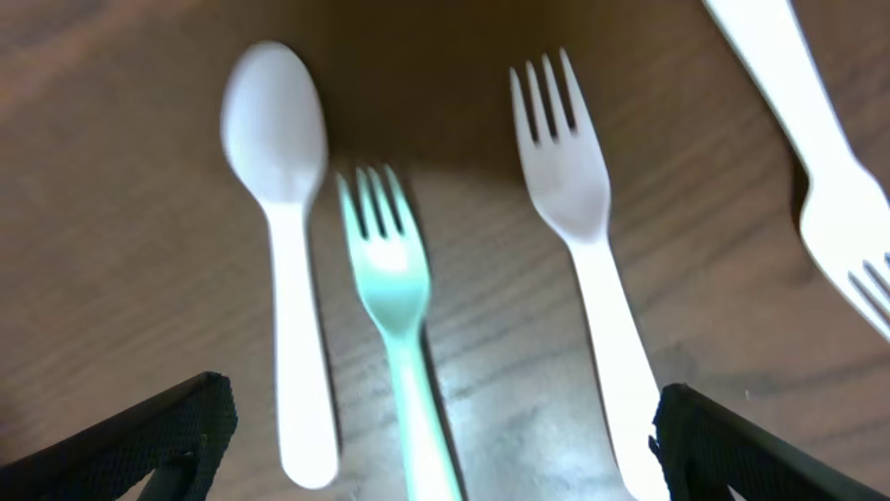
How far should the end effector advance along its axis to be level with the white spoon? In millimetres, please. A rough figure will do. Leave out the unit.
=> 82
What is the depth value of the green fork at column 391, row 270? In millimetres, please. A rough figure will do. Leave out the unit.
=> 156
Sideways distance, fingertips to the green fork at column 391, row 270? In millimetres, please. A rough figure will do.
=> left: 17
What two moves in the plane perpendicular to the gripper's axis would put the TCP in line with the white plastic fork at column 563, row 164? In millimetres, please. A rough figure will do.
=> right: 40 and up: 35
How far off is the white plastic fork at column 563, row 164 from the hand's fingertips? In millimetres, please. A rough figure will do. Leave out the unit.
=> 90
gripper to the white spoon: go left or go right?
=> left
